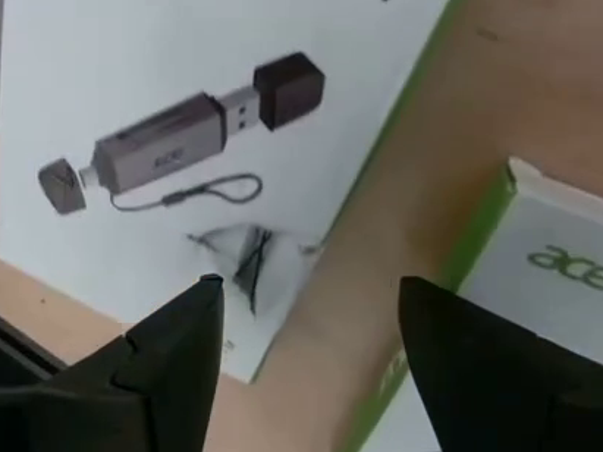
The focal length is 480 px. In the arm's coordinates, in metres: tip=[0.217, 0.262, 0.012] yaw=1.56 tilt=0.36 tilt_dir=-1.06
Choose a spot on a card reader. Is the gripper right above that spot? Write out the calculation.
Card reader: pixel (162, 110)
Going straight down, the gripper lands at: (317, 273)
Offset right in the picture ≈ -0.036 m
Offset up in the picture ≈ 0.039 m
Picture right, in the arm's axes = (cos(yaw), sin(yaw)) = (cos(1.56), sin(1.56)) = (0.011, 1.000)
Picture up, in the arm's axes = (-sin(yaw), cos(yaw)) = (-1.000, 0.011)
Move = offset right * picture right + offset up * picture up = -0.036 * (0.011, 1.000) + 0.039 * (-1.000, 0.011) = (-0.039, -0.036) m
Goal = tip + move = (0.217, 0.262) + (-0.039, -0.036) = (0.178, 0.226) m
Distance to move = sqrt((-0.039)^2 + (-0.036)^2) = 0.053 m
Lined up (within 0.02 m)? 0.053 >= 0.02, so no
